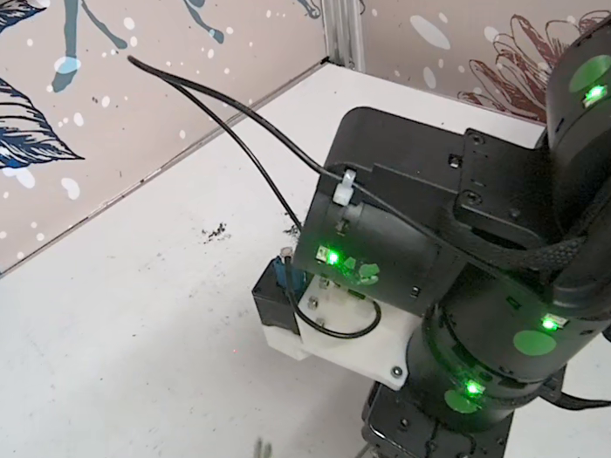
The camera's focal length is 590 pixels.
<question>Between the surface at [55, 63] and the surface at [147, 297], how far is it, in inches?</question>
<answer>10.5 inches</answer>
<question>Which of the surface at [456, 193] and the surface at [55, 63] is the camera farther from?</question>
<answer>the surface at [55, 63]</answer>
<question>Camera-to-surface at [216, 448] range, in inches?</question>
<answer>17.1 inches</answer>
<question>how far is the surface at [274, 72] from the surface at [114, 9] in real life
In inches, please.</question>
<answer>10.6 inches</answer>
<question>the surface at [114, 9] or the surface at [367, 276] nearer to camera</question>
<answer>the surface at [367, 276]</answer>
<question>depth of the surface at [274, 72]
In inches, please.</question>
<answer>33.5 inches</answer>
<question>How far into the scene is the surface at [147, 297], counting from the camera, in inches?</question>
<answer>22.0 inches</answer>
